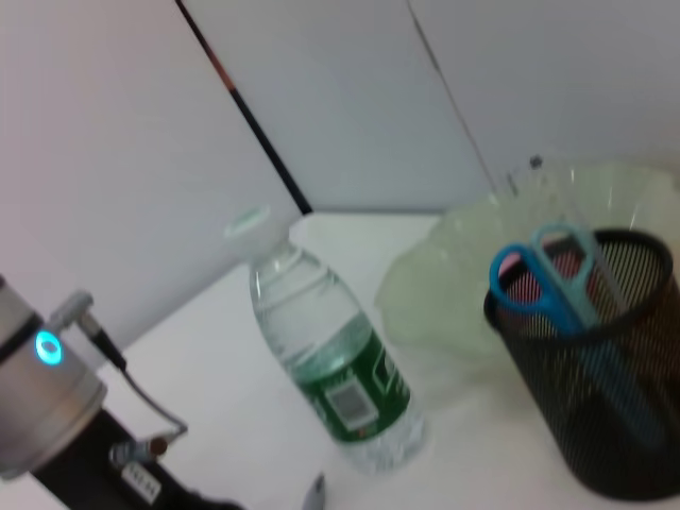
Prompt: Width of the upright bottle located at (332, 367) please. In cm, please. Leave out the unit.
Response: 5.7

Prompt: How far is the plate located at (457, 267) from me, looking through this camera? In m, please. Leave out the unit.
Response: 0.522

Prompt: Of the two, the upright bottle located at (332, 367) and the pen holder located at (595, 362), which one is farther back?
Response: upright bottle

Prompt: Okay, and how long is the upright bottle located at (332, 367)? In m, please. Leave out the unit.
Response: 0.178

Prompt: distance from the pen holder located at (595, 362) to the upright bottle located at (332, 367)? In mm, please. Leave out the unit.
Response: 148

